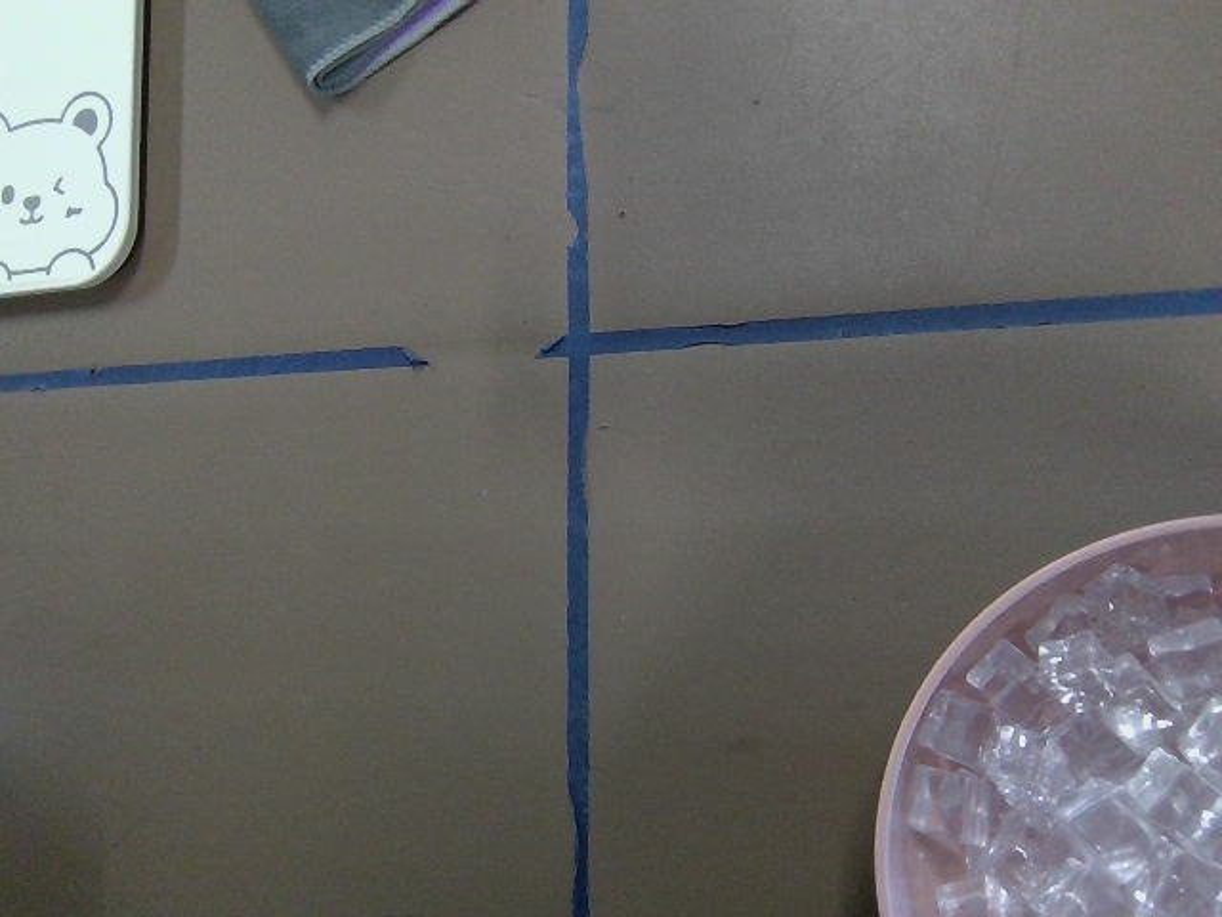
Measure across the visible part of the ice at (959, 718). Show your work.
True size ≈ 2.1 cm
Endpoints: (944, 755), (968, 698)
Size in the image = √((968 − 944)² + (755 − 698)²) = 62 px
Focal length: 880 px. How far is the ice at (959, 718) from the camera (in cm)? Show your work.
Depth = focal length × true size ÷ size in the image = 880 × 2.1 ÷ 62 = 29.8 cm
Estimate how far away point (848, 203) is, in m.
0.371
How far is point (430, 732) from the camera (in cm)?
39.8
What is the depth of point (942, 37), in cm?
36.8
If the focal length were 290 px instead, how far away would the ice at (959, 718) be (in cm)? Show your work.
Depth = focal length × true size ÷ size in the image = 290 × 2.1 ÷ 62 = 9.8 cm
